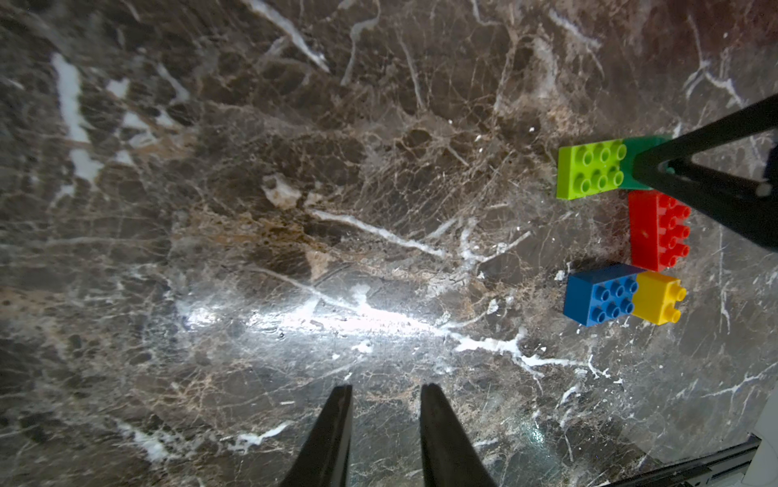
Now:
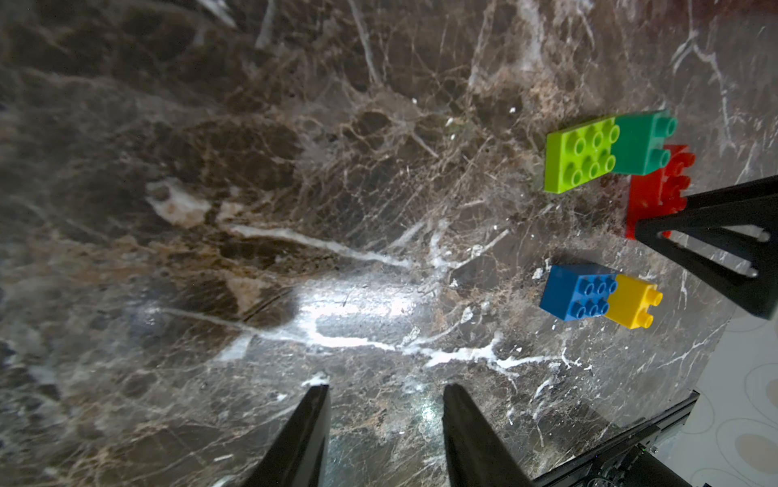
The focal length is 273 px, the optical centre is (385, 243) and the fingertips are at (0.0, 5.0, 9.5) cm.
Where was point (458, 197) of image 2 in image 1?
[485, 200]
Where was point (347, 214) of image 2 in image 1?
[395, 208]
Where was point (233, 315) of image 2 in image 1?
[307, 280]
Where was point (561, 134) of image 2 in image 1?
[571, 148]
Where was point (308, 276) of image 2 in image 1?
[363, 255]
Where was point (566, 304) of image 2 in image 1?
[586, 310]
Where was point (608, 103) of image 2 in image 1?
[621, 124]
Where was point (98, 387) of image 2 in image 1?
[213, 324]
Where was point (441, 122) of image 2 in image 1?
[471, 138]
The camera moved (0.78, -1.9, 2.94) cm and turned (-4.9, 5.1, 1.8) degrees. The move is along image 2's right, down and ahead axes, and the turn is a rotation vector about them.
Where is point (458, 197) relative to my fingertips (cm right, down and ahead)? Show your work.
Same point in image 1: (485, 200)
Lens distortion: small
With the camera's turn undone = (485, 200) rotated by (4.9, -5.1, -1.8) degrees = (458, 174)
Disparity in y = 174 - 197 = -23 px
Pixels from centre = 174 - 243 = -69 px
Depth = (focal length · move down - pixels from centre · move ahead) / disparity = (273 · (-1.9) - (-69) · 2.94) / (-23) = (-518.7 - (-202.86)) / (-23) = -315.84 / (-23) = 13.7 cm
Right of the camera = (x - centre x) · depth / focal length = (458 - 385) · 13.7 / 273 = 3.7 cm
Down from the camera = (y - centre y) · depth / focal length = (197 - 243) · 13.7 / 273 = -2.3 cm
From the fingertips = (right, down, depth) - fingertips = (3.7, -2.3, 13.7) - (0.0, 5.0, 9.5) = (3.7, -7.3, 4.2) cm
Would closing now pinch that exact spot? no
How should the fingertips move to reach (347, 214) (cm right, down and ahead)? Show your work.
Same point in image 1: (395, 208)
Lens distortion: small
With the camera's turn undone = (395, 208) rotated by (4.9, -5.1, -1.8) degrees = (369, 184)
Disparity in y = 184 - 214 = -30 px
Pixels from centre = 184 - 243 = -59 px
Depth = (focal length · move down - pixels from centre · move ahead) / disparity = (273 · (-1.9) - (-59) · 2.94) / (-30) = (-518.7 - (-173.46)) / (-30) = -345.24 / (-30) = 11.5 cm
Right of the camera = (x - centre x) · depth / focal length = (347 - 385) · 11.5 / 273 = -1.6 cm
Down from the camera = (y - centre y) · depth / focal length = (214 - 243) · 11.5 / 273 = -1.2 cm
From the fingertips = (right, down, depth) - fingertips = (-1.6, -1.2, 11.5) - (0.0, 5.0, 9.5) = (-1.6, -6.2, 2.0) cm
Would closing now pinch that exact spot? no
